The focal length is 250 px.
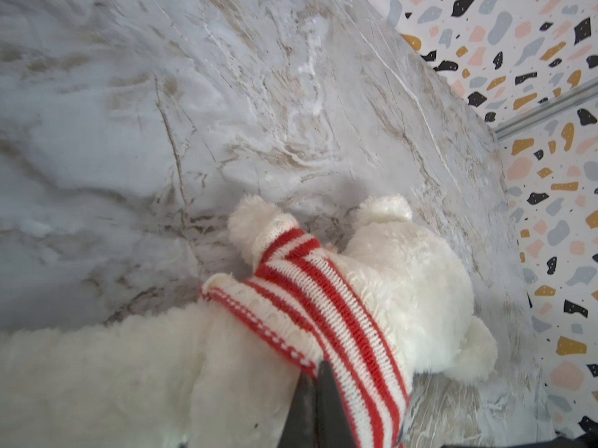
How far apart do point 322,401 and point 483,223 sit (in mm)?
563

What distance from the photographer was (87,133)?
0.536 ft

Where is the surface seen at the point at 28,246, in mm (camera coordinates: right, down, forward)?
(-137, 11, 138)

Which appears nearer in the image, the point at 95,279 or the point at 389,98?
the point at 95,279

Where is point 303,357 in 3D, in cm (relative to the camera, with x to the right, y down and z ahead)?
(0.2, 4.6, 9.0)

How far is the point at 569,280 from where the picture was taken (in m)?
0.557

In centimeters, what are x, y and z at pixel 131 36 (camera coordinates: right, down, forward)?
(-11.6, -12.3, 19.2)

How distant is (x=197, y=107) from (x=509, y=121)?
33.17 inches

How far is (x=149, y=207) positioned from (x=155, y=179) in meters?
0.019

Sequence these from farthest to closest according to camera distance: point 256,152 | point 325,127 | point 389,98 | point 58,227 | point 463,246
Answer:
point 463,246, point 389,98, point 325,127, point 256,152, point 58,227

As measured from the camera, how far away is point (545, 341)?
56.9cm

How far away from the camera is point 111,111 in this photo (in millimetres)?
173

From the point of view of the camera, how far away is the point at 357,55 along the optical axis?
0.354m

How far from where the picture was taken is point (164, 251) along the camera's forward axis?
17.0 centimetres

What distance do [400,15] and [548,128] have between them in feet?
1.708

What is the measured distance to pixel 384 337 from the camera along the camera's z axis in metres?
0.115

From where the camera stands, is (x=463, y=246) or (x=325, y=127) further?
(x=463, y=246)

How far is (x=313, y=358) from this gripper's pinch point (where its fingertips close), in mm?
9

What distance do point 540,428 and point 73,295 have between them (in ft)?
2.471

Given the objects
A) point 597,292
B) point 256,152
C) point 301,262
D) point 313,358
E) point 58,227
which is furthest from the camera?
point 597,292

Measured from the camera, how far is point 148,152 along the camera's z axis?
179mm

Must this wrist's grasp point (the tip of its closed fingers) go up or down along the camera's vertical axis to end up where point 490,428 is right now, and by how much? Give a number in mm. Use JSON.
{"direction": "down", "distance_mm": 230}

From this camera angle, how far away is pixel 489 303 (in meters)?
0.425

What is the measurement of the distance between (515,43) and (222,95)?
2.053 ft

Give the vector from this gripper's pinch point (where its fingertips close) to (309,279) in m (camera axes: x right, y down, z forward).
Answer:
(0.000, -0.031, 0.025)

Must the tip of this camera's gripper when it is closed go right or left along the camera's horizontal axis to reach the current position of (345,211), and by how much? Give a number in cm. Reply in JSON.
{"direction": "right", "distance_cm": 4.6}

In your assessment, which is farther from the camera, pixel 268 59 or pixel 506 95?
pixel 506 95
